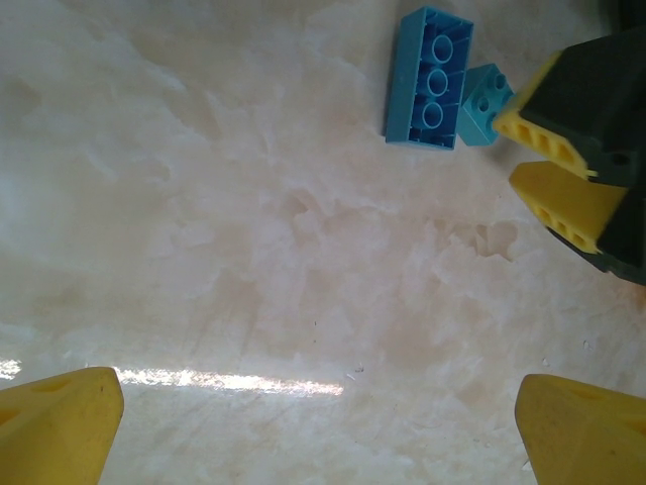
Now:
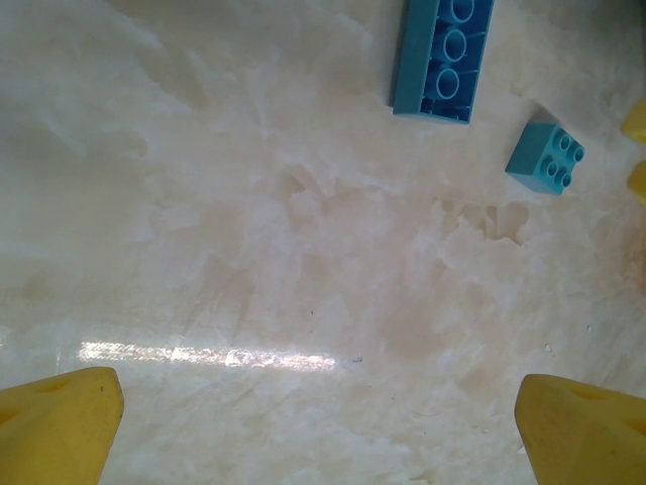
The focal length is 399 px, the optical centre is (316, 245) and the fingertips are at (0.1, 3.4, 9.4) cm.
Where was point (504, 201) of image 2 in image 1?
[493, 220]
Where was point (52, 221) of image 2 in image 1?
[86, 237]
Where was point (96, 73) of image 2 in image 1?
[128, 111]
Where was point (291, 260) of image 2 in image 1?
[295, 274]
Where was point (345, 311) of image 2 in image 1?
[346, 322]
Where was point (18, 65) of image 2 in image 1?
[66, 106]
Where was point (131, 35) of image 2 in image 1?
[159, 80]
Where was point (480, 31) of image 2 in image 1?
[460, 70]
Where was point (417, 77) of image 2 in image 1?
[405, 109]
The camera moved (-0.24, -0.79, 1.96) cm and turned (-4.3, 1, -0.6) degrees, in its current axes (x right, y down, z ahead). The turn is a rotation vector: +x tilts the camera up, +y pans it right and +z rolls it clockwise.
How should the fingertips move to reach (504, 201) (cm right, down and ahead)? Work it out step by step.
In image 1: (493, 220)
Lens distortion: small
Without the rotation = (493, 220) rotated by (4.3, -1, 0.6) degrees = (486, 192)
Parallax in x = 486 − 504 = -18 px
Pixels from centre = 486 − 316 = 170 px
Depth = (focal length × move right − pixels from centre × move ahead) / parallax = (399 × (-0.24) − 170 × 1.96) / (-18) = (-95.76 − 333.2) / (-18) = -428.96 / (-18) = 23.8 cm
Right of the camera = (x − centre x) × depth / focal length = (504 − 316) × 23.8 / 399 = 11.2 cm
Down from the camera = (y − centre y) × depth / focal length = (201 − 245) × 23.8 / 399 = -2.6 cm
Offset = (right, down, depth) − fingertips = (11.2, -2.6, 23.8) − (0.1, 3.4, 9.4) = (11.1, -6.0, 14.4) cm
Between the fingers? no
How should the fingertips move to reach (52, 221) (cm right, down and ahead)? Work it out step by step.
In image 1: (86, 237)
Lens distortion: small
Without the rotation = (86, 237) rotated by (4.3, -1, 0.6) degrees = (76, 204)
Parallax in x = 76 − 52 = 24 px
Pixels from centre = 76 − 316 = -240 px
Depth = (focal length × move right − pixels from centre × move ahead) / parallax = (399 × (-0.24) − (-240) × 1.96) / 24 = (-95.76 − (-470.4)) / 24 = 374.64 / 24 = 15.6 cm
Right of the camera = (x − centre x) × depth / focal length = (52 − 316) × 15.6 / 399 = -10.3 cm
Down from the camera = (y − centre y) × depth / focal length = (221 − 245) × 15.6 / 399 = -0.9 cm
Offset = (right, down, depth) − fingertips = (-10.3, -0.9, 15.6) − (0.1, 3.4, 9.4) = (-10.4, -4.3, 6.2) cm
Between the fingers? no
